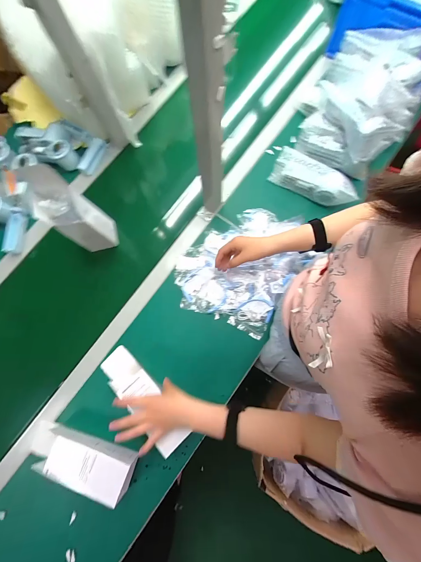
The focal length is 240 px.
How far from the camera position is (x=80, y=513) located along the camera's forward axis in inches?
20.46

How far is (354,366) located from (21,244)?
2.546 ft

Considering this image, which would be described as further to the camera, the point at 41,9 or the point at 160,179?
the point at 160,179

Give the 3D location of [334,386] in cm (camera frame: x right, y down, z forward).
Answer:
(12.4, 10.5, 23.9)

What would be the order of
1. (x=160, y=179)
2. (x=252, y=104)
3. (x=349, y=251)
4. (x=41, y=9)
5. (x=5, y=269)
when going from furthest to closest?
(x=252, y=104) → (x=160, y=179) → (x=5, y=269) → (x=41, y=9) → (x=349, y=251)

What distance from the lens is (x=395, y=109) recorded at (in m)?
0.542

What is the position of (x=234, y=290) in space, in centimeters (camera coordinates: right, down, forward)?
(6.0, 2.4, 59.1)

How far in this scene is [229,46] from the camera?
0.293 m

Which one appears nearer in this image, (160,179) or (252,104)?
(160,179)

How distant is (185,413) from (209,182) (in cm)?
89.5

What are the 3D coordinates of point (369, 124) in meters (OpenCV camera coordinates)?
(0.350, -0.344, 0.527)

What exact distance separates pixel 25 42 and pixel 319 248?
2.213 ft

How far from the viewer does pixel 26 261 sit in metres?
0.649

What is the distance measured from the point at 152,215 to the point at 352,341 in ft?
3.099

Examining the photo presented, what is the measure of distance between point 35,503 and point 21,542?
79mm

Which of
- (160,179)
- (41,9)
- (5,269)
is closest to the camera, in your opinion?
(41,9)

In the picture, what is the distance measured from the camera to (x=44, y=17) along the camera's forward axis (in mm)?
413

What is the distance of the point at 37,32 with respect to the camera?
432 mm

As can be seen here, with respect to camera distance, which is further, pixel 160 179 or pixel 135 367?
pixel 160 179

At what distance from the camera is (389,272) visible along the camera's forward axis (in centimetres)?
20.8

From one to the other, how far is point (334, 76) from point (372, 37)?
0.446ft

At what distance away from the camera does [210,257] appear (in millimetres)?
602

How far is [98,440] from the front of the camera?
1.734 ft
